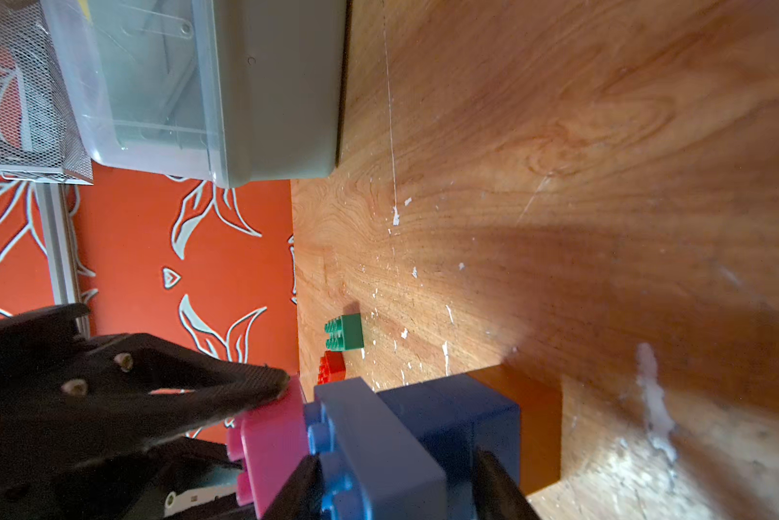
[INFO] closest to end effector among the brown brick seen at (539, 429) and the darker blue brick seen at (450, 419): the darker blue brick
